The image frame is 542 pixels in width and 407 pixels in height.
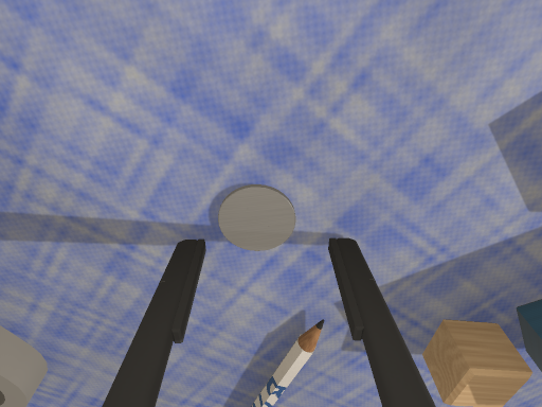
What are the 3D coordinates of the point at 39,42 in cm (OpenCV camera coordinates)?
(-5.3, -3.7, 7.3)

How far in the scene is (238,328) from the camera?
12.6cm

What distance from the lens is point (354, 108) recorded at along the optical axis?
3.21 inches

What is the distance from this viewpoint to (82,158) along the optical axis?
0.289 ft

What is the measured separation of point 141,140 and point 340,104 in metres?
0.053

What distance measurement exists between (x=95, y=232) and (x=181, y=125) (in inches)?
1.85

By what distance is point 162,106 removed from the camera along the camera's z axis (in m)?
0.081

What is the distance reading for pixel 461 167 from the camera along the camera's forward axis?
0.090 meters

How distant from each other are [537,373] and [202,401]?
0.505 feet

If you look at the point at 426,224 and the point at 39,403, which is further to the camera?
the point at 39,403

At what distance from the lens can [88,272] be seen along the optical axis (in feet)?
0.362

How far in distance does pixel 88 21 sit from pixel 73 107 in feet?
0.069

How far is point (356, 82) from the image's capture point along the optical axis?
78mm

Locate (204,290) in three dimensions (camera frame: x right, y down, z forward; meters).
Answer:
(-0.024, 0.031, 0.115)

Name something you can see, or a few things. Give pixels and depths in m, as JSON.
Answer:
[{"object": "pencil", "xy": [289, 367], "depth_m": 0.127}, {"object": "coin", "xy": [256, 217], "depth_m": 0.096}, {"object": "block", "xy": [474, 364], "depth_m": 0.107}]

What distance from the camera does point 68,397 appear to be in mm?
153
